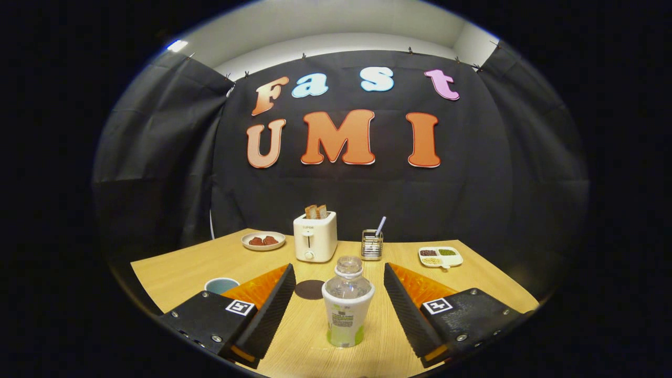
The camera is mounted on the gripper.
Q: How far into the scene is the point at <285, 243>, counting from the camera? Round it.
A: 66 cm
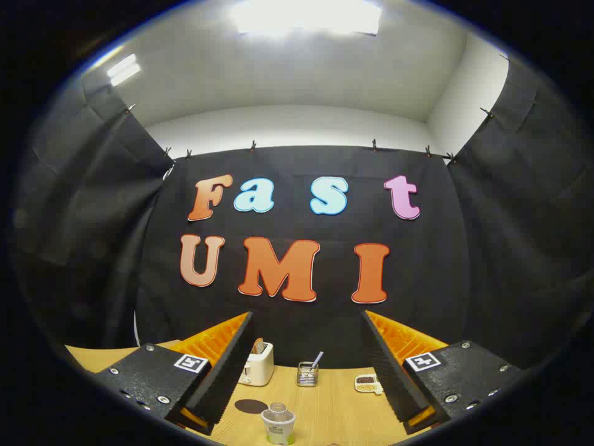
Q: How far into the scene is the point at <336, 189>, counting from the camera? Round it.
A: 102 cm
